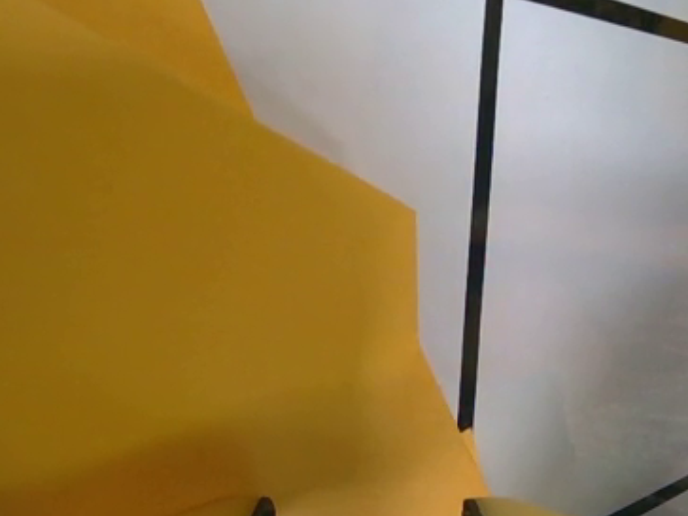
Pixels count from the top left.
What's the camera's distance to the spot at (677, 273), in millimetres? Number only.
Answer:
157
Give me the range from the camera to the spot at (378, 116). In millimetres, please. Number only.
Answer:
99
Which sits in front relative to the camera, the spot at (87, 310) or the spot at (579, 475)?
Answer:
spot at (87, 310)
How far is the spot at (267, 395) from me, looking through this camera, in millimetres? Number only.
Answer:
89
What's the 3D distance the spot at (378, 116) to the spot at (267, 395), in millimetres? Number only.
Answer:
39
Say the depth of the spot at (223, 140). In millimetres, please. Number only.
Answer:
80
